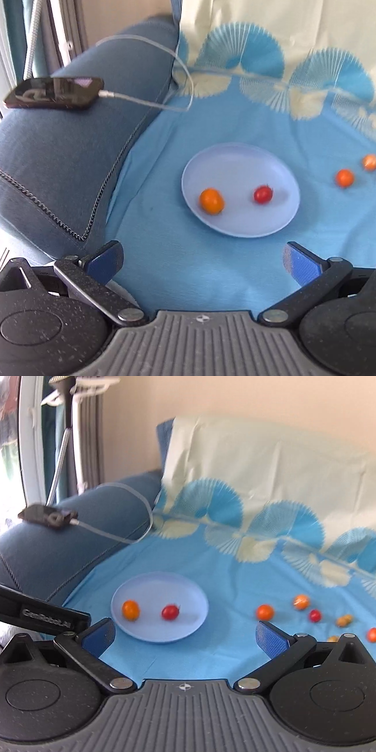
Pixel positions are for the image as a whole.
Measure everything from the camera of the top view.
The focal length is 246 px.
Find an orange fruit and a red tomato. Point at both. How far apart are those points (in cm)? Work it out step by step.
Orange fruit: pixel (210, 200), depth ~ 36.8 cm
Red tomato: pixel (263, 194), depth ~ 38.6 cm
Gap in the image plane ~ 8.5 cm
Depth gap = 38.6 - 36.8 = 1.8 cm
Distance = sqrt(gap in the image plane**2 + depth gap**2) = sqrt(8.5**2 + 1.8**2) = 8.7 cm
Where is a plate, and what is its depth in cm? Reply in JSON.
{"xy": [238, 227], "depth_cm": 36.6}
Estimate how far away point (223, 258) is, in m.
0.337
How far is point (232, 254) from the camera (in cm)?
34.1
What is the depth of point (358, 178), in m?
0.464
